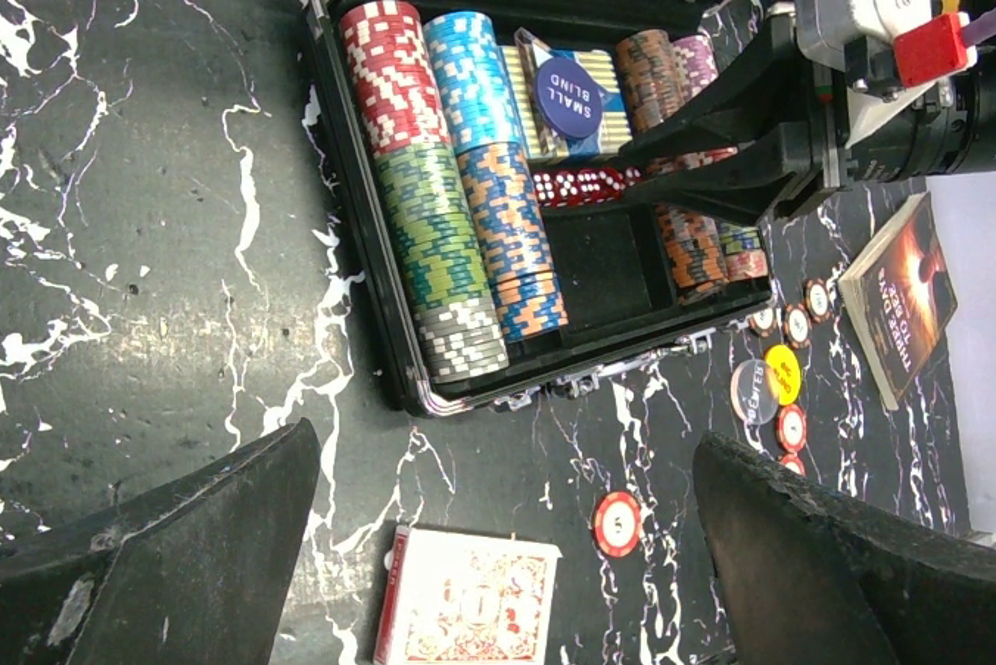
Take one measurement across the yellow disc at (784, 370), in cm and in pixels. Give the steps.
Real size ≈ 4.7 cm
Endpoints: (780, 346), (790, 403)
Apparent size = √((790 − 780)² + (403 − 346)²) = 58 px
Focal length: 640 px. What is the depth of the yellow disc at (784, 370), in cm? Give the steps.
Distance from the camera = focal length × real size ÷ apparent size = 640 × 4.7 ÷ 58 = 51.9 cm
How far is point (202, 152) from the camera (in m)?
0.280
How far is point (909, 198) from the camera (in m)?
0.694
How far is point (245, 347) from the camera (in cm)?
28.3
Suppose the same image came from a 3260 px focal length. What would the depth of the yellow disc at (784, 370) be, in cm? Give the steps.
Distance from the camera = focal length × real size ÷ apparent size = 3260 × 4.7 ÷ 58 = 264.2 cm
